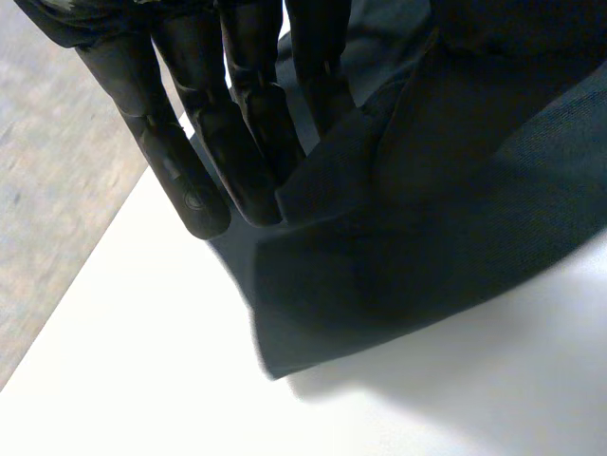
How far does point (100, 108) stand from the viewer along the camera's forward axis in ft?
1.545

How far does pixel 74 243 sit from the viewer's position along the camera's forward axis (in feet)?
1.538

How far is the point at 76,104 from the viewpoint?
1.490 feet

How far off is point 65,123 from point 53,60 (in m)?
0.071

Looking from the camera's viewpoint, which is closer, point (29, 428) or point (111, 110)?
point (29, 428)

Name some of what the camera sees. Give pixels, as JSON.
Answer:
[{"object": "shorts", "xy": [427, 238]}]

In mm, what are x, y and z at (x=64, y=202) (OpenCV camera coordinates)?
(-297, -35, 458)

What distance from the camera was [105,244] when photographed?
462 mm

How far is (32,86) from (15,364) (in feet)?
1.079

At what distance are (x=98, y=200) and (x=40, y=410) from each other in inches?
9.77

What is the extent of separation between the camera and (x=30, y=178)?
43.4cm

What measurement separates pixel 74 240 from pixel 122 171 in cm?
10.8

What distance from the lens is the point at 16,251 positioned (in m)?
0.433

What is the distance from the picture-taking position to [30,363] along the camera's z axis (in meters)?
0.416

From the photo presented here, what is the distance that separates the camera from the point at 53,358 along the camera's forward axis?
38.6 cm

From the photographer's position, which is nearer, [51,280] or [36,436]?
[36,436]

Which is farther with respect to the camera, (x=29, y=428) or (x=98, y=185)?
(x=98, y=185)

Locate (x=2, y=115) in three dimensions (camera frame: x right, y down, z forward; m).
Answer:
(-0.337, -0.129, 0.412)
